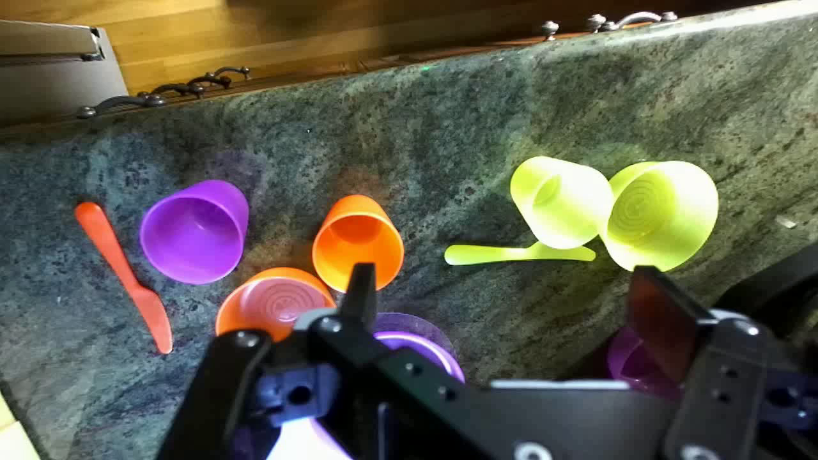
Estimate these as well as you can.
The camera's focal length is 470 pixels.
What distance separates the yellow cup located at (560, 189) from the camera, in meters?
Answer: From where the picture was taken, the yellow cup located at (560, 189) is about 0.478 m away.
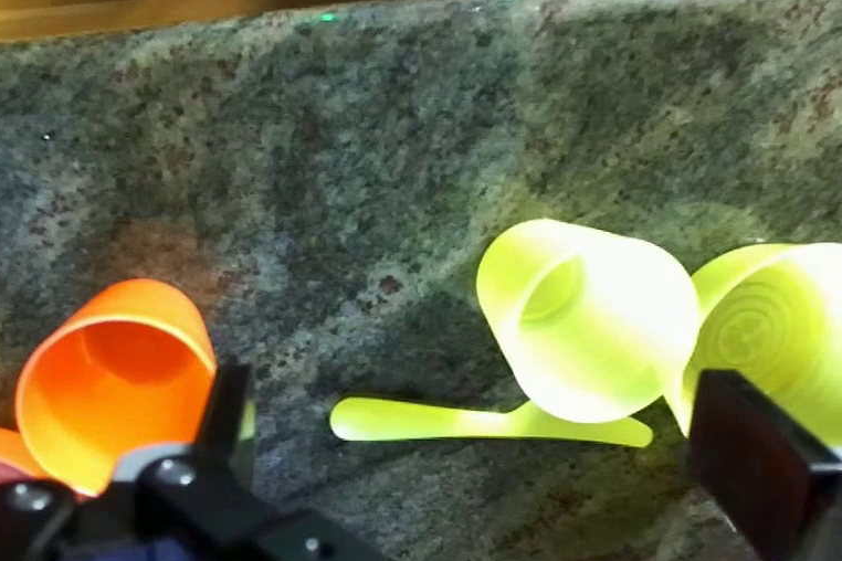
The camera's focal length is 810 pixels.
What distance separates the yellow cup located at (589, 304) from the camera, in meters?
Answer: From where the picture was taken, the yellow cup located at (589, 304) is about 0.385 m away.
